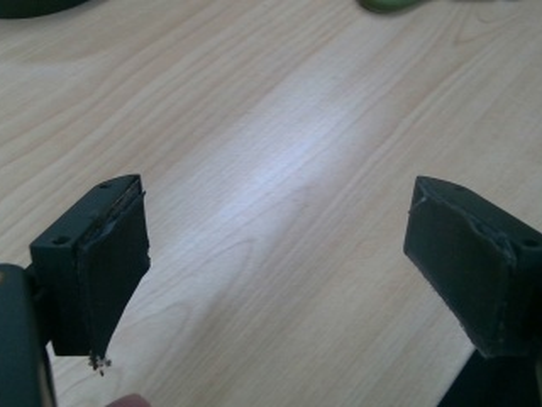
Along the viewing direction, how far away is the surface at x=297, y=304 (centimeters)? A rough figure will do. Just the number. 16
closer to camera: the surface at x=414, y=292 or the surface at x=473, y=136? surface at x=414, y=292
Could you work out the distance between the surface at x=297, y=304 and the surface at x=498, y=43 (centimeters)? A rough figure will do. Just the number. 21
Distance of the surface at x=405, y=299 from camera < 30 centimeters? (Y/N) Y
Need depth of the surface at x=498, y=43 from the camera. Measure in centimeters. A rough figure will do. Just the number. 23
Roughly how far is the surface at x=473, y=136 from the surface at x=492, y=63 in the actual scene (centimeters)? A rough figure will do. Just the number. 6
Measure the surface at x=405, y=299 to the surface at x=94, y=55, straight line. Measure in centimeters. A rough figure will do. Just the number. 21
